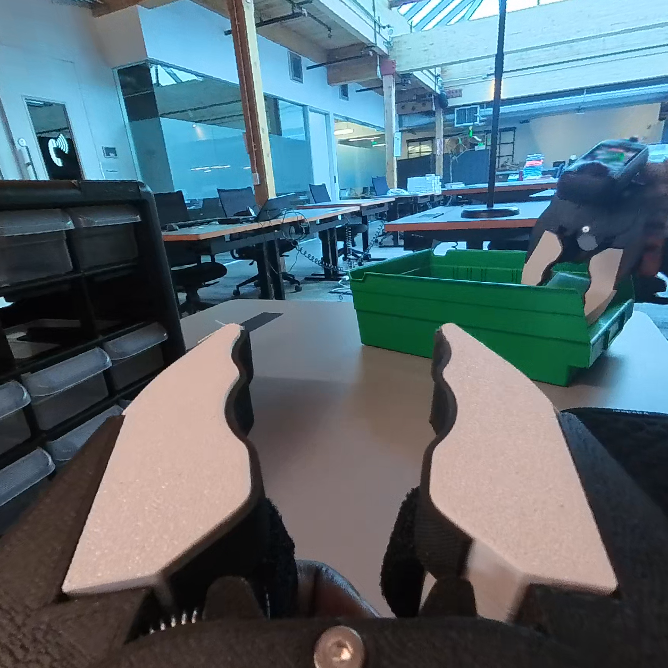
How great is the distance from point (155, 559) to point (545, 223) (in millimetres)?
497

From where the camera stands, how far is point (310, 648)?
48 millimetres

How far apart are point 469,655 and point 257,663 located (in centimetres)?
2.4

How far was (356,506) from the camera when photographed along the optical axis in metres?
0.279

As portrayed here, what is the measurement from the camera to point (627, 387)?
1.326 feet

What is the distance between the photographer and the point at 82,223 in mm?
289

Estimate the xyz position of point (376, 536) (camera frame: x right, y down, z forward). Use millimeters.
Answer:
(26, 124, 253)

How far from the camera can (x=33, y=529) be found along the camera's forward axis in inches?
2.64

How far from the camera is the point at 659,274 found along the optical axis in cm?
47.8

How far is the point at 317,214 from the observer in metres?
3.739

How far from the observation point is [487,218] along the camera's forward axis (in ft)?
5.785

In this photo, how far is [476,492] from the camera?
2.80 inches

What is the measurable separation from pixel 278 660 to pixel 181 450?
44mm

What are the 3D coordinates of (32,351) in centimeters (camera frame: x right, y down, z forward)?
(-20.0, 1.3, 29.1)

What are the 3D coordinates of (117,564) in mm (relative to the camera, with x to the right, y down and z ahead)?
(-32, 34, 62)
